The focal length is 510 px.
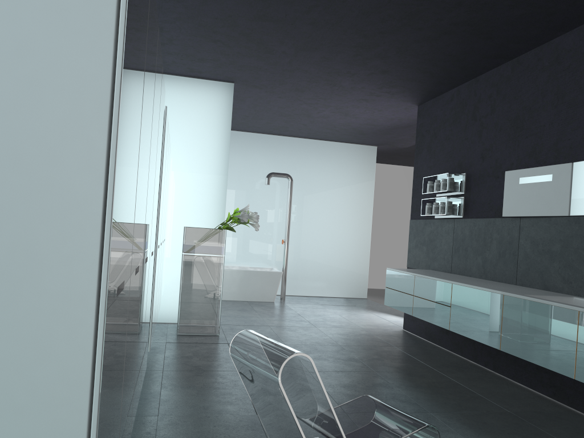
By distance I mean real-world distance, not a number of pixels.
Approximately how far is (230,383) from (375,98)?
532cm

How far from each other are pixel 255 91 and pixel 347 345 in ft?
14.2

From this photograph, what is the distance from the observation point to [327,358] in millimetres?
6203

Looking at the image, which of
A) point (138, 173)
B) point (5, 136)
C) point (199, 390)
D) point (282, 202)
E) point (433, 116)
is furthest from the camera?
point (282, 202)

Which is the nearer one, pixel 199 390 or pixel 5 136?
pixel 5 136

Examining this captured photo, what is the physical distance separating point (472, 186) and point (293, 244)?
5848 millimetres

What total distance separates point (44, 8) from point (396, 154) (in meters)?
12.9

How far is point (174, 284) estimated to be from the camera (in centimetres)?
772

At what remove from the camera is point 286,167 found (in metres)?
12.0

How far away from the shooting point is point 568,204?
5044 millimetres

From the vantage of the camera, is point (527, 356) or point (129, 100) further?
point (527, 356)

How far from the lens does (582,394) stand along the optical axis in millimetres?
4768

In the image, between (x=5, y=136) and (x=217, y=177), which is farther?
(x=217, y=177)

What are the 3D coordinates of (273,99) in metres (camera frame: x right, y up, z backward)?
(-0.32, 2.26, -8.75)

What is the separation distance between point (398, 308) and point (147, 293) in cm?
439

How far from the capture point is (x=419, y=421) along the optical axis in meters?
3.31

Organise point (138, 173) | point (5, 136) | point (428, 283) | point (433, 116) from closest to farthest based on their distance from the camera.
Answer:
point (5, 136) → point (138, 173) → point (428, 283) → point (433, 116)

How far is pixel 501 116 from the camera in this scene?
6283 millimetres

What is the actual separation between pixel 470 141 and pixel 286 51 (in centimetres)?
278

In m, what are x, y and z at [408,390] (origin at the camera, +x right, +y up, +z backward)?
(1.17, -1.62, -5.09)

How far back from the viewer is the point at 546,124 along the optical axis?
5.48 meters

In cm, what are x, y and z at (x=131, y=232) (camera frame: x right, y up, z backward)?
(-62, -1, -194)

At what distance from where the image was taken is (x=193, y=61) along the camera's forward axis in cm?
703
